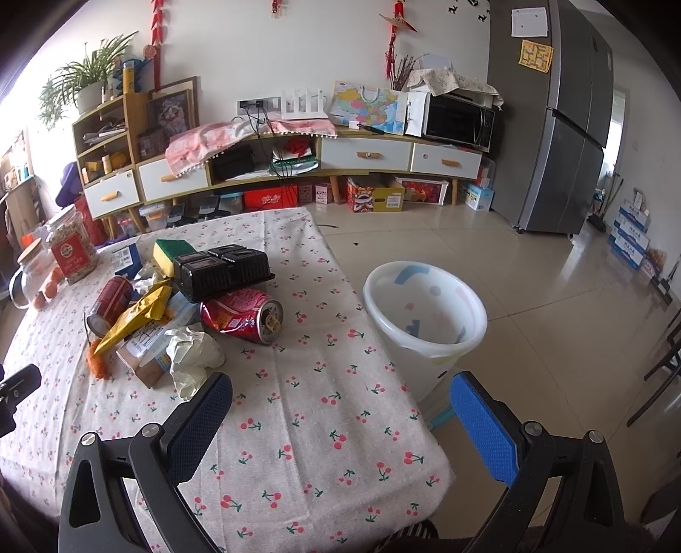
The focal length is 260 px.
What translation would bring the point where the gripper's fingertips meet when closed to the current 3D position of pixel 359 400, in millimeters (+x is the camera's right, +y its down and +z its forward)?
(15, 59, 105)

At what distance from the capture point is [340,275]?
37.6cm

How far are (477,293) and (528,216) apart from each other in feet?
2.682

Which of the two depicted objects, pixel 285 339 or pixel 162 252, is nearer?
pixel 285 339

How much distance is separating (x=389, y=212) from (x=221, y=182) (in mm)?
865

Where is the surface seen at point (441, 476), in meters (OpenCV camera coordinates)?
(0.084, 0.149, 0.174)

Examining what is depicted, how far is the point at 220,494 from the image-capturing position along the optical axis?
0.150 meters

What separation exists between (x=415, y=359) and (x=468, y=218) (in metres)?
1.347

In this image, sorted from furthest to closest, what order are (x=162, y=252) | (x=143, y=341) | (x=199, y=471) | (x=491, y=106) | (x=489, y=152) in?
(x=489, y=152) > (x=491, y=106) > (x=162, y=252) > (x=143, y=341) > (x=199, y=471)

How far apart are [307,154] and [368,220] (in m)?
0.446

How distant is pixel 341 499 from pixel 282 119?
1376 mm

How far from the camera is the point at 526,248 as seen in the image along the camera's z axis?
3.810 ft

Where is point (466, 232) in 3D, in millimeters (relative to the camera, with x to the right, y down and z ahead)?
(634, -343, 1205)

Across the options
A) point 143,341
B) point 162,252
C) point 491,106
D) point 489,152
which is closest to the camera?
point 143,341

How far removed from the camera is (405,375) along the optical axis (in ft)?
1.133

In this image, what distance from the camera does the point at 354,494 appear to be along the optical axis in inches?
6.38

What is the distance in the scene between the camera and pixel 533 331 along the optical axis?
0.722m

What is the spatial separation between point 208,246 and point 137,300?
0.566ft

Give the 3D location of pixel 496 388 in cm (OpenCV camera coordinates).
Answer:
(40.3, 23.2, 57.2)

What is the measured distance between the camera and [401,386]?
245mm

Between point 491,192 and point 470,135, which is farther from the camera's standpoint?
point 491,192

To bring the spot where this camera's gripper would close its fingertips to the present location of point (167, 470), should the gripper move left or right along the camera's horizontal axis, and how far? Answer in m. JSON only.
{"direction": "left", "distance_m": 0.052}

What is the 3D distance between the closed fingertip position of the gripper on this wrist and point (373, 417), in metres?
0.119

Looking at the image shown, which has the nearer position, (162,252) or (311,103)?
(162,252)

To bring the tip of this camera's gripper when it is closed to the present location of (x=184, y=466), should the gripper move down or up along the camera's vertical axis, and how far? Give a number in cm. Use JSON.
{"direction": "down", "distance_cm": 1.7}

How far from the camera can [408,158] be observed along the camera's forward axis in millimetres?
1191

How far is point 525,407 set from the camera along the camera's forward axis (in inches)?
20.60
